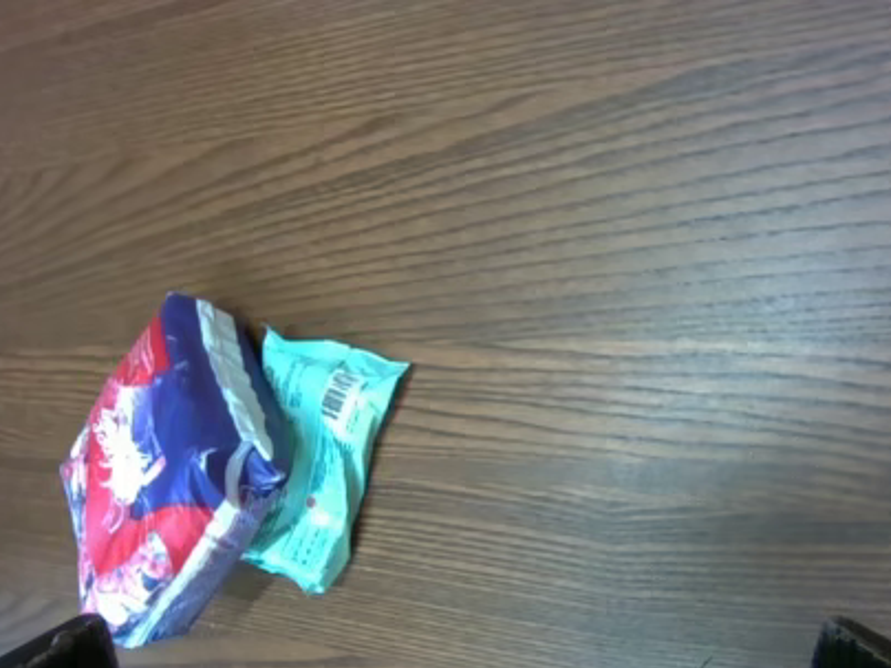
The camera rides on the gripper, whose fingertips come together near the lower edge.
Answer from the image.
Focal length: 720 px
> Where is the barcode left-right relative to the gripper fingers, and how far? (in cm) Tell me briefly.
Around 5.8cm to the left.
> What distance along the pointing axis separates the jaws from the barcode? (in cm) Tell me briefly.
Estimated 25.5cm.
